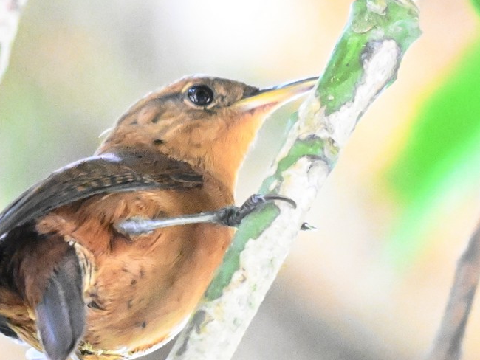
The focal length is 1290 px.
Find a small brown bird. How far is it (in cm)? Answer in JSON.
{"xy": [123, 230], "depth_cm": 28.7}
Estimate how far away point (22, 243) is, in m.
0.282
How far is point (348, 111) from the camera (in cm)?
24.4
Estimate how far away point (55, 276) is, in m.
0.267
